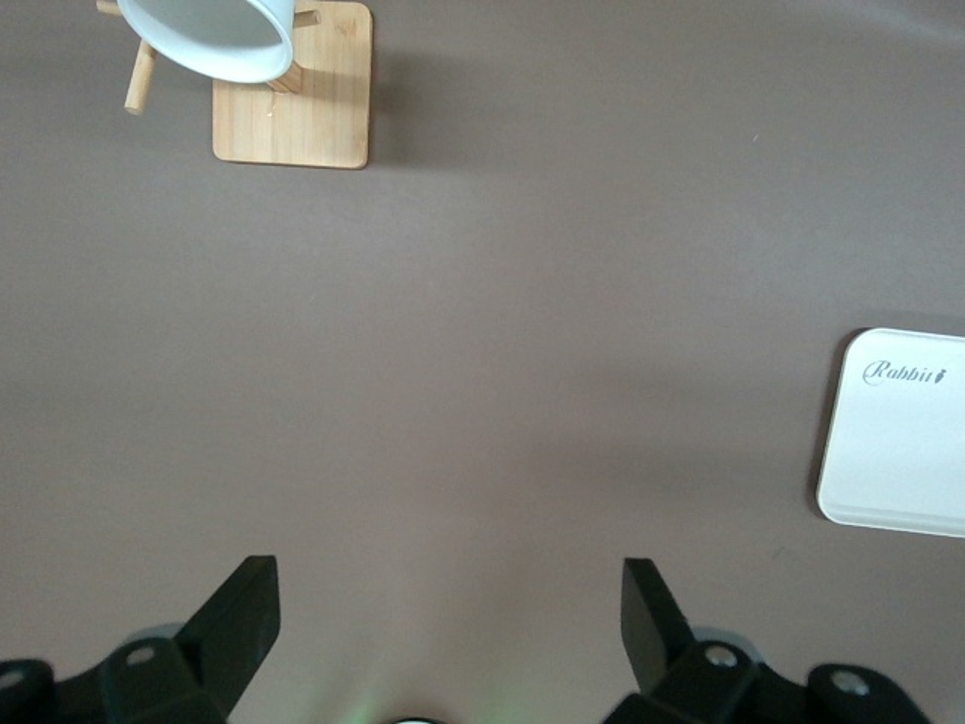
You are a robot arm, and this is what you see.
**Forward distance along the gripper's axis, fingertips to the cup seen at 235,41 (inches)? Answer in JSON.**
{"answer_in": 9.5}

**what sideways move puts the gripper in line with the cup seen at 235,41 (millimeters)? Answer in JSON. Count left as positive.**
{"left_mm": 156}

